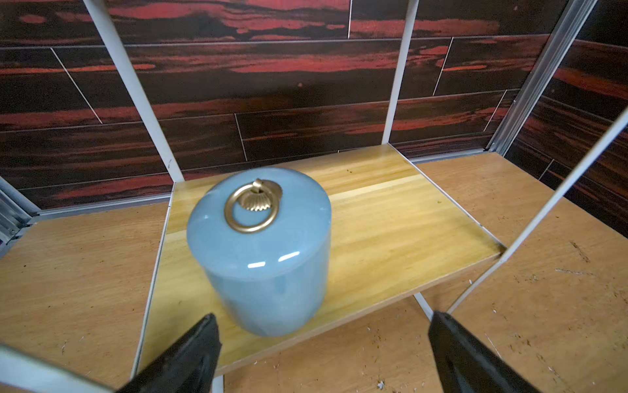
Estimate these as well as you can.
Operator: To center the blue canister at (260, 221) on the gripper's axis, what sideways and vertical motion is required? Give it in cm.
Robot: Shift 3 centimetres left and 4 centimetres up.
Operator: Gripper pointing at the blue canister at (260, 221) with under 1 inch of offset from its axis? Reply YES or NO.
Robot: NO
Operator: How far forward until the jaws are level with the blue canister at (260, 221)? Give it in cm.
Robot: About 2 centimetres, forward only.
